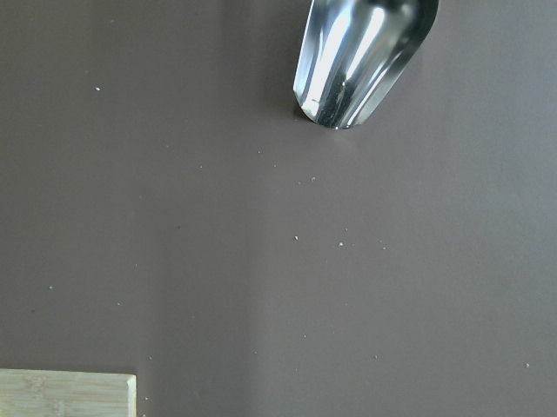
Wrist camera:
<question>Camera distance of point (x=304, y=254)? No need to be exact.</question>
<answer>36 cm</answer>
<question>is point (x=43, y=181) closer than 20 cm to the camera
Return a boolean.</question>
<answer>False</answer>
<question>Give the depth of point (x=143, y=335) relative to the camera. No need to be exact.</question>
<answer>37 cm</answer>
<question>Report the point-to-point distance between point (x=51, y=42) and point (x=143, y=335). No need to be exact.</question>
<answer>29 cm</answer>
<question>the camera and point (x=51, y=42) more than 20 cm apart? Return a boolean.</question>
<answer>True</answer>
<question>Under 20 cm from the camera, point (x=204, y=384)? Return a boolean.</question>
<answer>False</answer>
